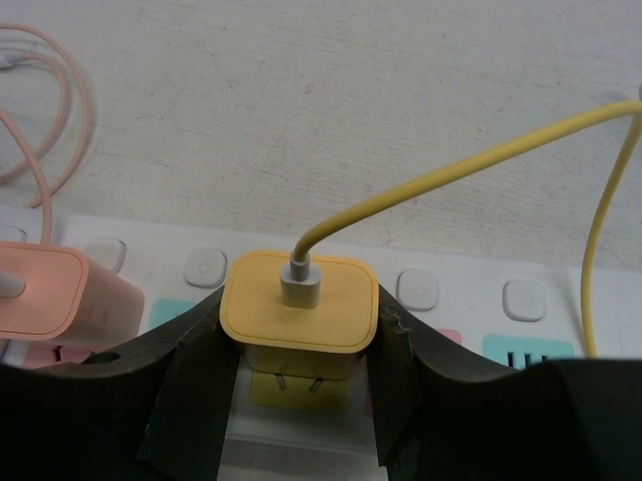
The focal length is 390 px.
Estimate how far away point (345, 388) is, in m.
0.14
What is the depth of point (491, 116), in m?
0.22
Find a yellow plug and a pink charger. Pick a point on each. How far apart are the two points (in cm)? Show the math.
Yellow plug: pixel (319, 341), depth ≈ 10.2 cm
Pink charger: pixel (58, 296), depth ≈ 10.7 cm
Offset across the image ≈ 7.2 cm
Depth offset = 10.7 − 10.2 = 0.5 cm
Straight-line distance = √(offset across the image² + depth offset²) = √(7.2² + 0.5²) = 7.2 cm
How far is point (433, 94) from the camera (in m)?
0.22
